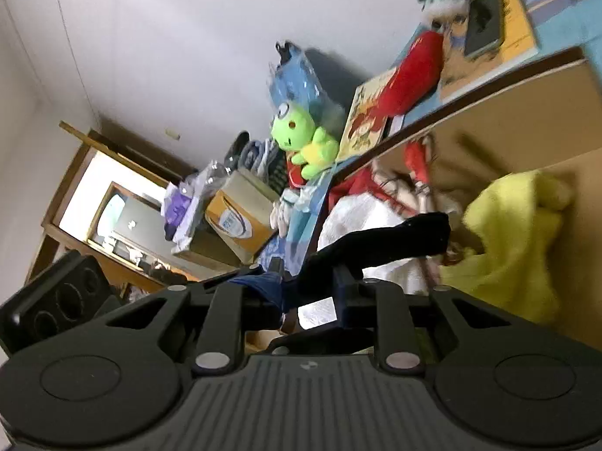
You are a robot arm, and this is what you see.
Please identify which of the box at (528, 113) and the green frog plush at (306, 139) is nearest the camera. Looks like the box.
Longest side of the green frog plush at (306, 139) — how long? Maybe 17.6 centimetres.
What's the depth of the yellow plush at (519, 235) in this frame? Its depth is about 19.6 centimetres.
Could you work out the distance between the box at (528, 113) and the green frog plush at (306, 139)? 53.8 centimetres
